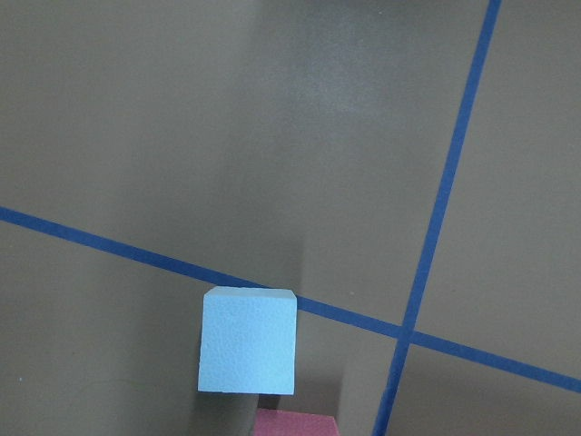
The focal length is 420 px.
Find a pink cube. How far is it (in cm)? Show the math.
Position in the image: (273, 422)
Endpoints: (255, 422), (334, 422)
Size in pixels = 334 - 255 = 79 px
Actual size: about 6.0 cm
Distance from the camera = focal length * actual size / size in pixels = 420 * 6.0 / 79 = 31.9 cm
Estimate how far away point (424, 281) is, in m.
0.33
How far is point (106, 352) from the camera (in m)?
0.32
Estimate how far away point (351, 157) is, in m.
0.34
